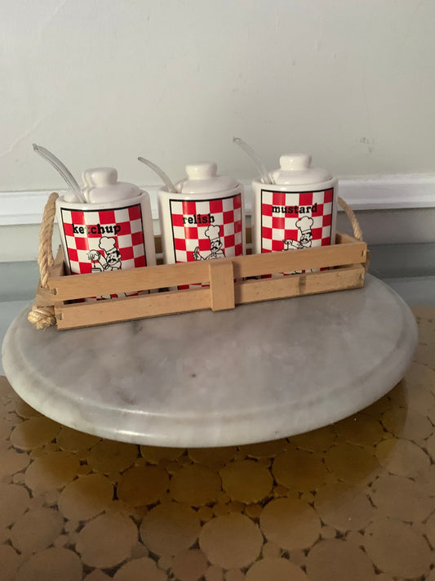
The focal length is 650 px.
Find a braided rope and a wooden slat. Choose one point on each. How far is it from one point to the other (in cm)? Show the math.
Braided rope: at (45, 265), depth ≈ 58.1 cm
Wooden slat: at (203, 272), depth ≈ 59.8 cm
Difference in the image plane ≈ 14.2 cm
Depth difference = 59.8 - 58.1 = 1.7 cm
Straight-line distance = √(difference in the image plane² + depth difference²) = √(14.2² + 1.7²) = 14.3 cm
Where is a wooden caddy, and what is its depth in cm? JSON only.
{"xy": [195, 272], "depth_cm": 59.7}
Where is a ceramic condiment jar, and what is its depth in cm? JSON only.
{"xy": [202, 216], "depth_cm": 60.1}
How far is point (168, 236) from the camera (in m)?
0.617
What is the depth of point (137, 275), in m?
0.586
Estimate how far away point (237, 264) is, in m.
0.607
